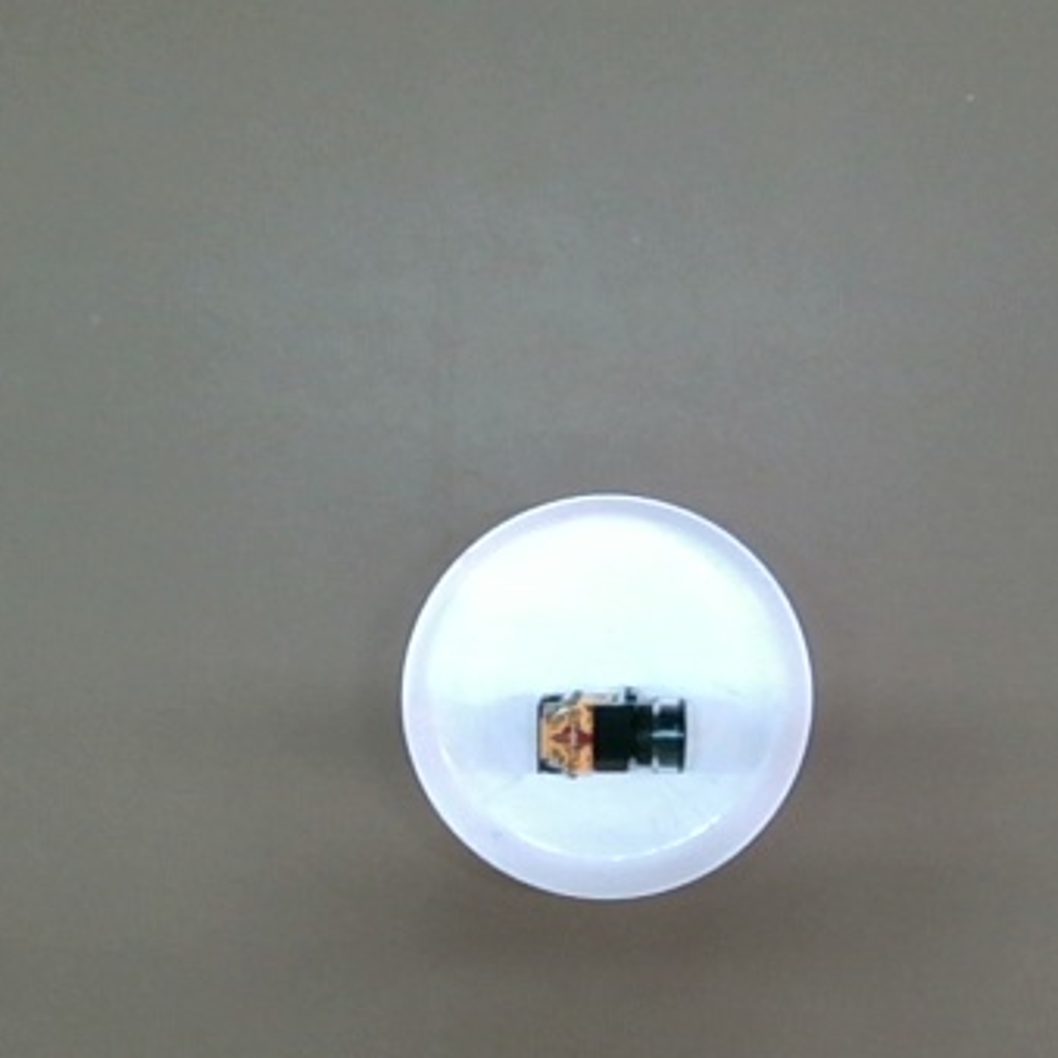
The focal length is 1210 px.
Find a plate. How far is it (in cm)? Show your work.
Position in the image: (613, 572)
Endpoints: (464, 841), (753, 552)
Size in the image = sqrt((753 - 464)^2 + (841 - 552)^2) = 409 px
Physical size ≈ 18.5 cm
Depth = focal length * physical size / size in the image = 1210 * 18.5 / 409 = 54.7 cm
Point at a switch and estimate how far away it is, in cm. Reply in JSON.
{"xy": [607, 734], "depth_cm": 53.3}
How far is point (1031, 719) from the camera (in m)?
0.568
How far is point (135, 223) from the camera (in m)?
0.521
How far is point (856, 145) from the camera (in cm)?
52.7
